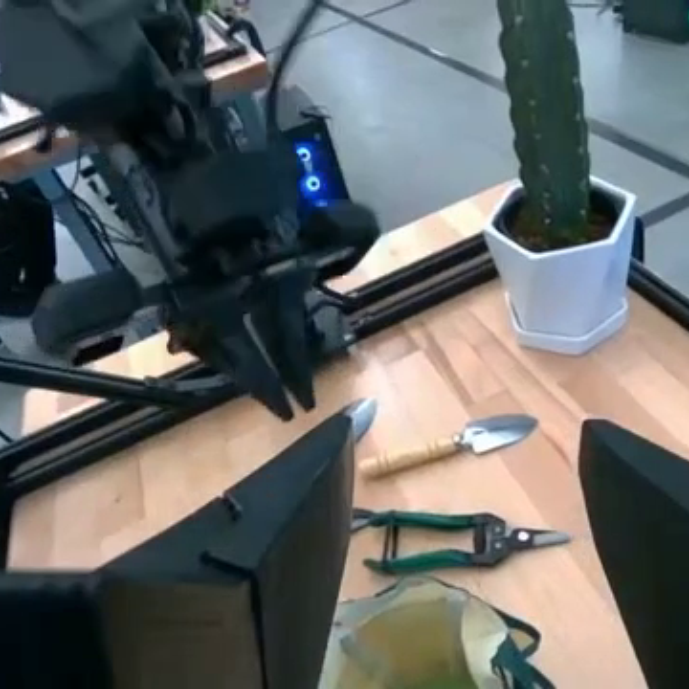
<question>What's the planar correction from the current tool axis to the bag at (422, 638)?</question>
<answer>left by 0.8 cm / down by 23.5 cm</answer>
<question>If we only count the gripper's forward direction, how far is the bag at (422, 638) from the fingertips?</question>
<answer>18.2 cm</answer>
